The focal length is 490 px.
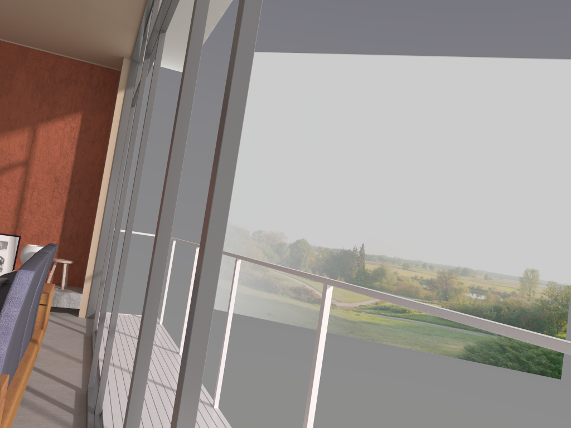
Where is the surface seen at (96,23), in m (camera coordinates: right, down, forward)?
(-1.94, -1.96, 5.08)

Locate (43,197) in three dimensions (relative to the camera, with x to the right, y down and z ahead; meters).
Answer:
(-3.03, -0.21, 6.19)

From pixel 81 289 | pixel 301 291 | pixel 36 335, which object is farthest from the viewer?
pixel 301 291

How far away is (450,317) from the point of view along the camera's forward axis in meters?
1.34

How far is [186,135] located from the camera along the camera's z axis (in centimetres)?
136

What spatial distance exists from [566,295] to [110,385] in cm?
2007

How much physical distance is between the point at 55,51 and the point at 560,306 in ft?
64.5

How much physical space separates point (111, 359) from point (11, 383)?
156 cm

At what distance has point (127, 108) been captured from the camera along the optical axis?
5983mm

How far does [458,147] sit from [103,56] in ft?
58.3

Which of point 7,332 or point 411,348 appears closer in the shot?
point 7,332

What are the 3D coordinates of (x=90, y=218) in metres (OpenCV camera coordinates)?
(-2.52, 0.06, 6.39)

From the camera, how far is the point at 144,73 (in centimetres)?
346

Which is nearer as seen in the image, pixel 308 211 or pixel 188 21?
pixel 188 21

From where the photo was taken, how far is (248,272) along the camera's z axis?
916 inches

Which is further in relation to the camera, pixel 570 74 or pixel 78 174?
pixel 570 74

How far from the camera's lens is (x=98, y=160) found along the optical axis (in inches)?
253

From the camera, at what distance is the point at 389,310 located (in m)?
21.2

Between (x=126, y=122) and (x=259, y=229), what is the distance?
17.5m

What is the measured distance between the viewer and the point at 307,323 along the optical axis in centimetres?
2217

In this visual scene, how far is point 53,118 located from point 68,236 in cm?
150

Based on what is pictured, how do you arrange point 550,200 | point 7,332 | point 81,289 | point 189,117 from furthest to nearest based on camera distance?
point 550,200 → point 81,289 → point 7,332 → point 189,117

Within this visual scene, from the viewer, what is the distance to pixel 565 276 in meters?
19.3
